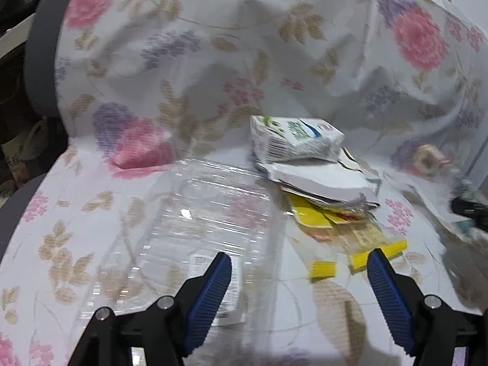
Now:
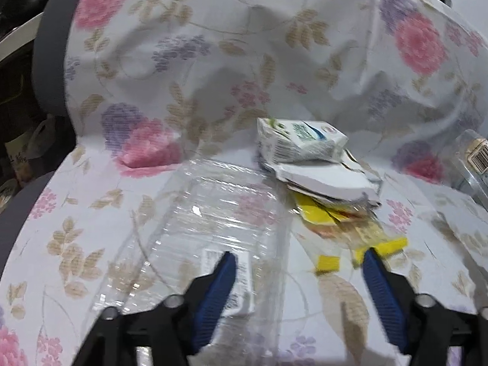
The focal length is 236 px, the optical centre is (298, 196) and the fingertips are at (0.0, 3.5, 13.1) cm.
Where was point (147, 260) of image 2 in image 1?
[135, 265]
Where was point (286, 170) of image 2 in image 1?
[280, 170]
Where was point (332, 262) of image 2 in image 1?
[328, 268]
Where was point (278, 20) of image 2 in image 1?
[271, 13]
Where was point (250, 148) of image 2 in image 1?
[244, 147]
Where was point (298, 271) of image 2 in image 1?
[291, 278]
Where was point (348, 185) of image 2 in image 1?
[345, 185]
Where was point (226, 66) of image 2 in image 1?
[218, 62]
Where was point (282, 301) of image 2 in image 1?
[274, 310]
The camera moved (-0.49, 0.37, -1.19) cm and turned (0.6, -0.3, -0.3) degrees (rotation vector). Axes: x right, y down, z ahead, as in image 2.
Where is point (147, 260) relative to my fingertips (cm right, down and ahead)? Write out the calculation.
Same point in image 1: (135, 265)
Lens distortion: too large to triangulate
Estimated depth ≈ 17.1 cm
Right of the camera ≈ -13.2 cm
Down from the camera ≈ 5.6 cm
Offset = (right, down, depth) − fingertips = (-13.2, 5.6, 17.1) − (0.0, 3.5, 13.1) = (-13.2, 2.1, 4.0) cm
Is that point where the fingertips would close? no
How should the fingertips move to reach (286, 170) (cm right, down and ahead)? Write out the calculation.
Same point in image 1: (280, 170)
Lens distortion: small
Without the rotation = (280, 170) rotated by (-0.6, 0.3, 0.3) degrees = (281, 172)
Disparity in x = 281 − 286 = -5 px, too small to triangulate
Estimated depth ≈ 25.5 cm
Right of the camera = (x − centre x) × depth / focal length = (286 − 298) × 25.5 / 236 = -1.3 cm
Down from the camera = (y − centre y) × depth / focal length = (170 − 196) × 25.5 / 236 = -2.8 cm
Offset = (right, down, depth) − fingertips = (-1.3, -2.8, 25.5) − (0.0, 3.5, 13.1) = (-1.3, -6.3, 12.4) cm
Is that point where the fingertips would close? no
